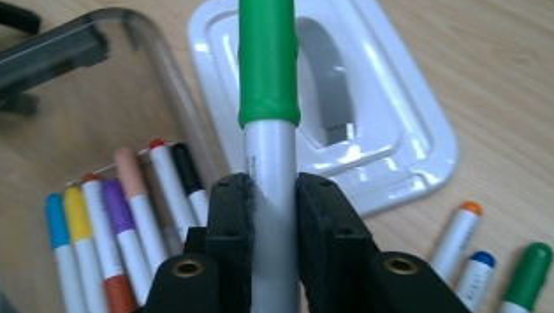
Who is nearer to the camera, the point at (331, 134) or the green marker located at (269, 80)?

green marker located at (269, 80)

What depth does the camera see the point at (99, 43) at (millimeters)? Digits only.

223

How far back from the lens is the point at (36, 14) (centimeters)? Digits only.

37

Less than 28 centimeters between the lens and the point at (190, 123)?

Yes.

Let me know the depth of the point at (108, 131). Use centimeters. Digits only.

30

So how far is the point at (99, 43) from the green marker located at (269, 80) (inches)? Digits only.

6

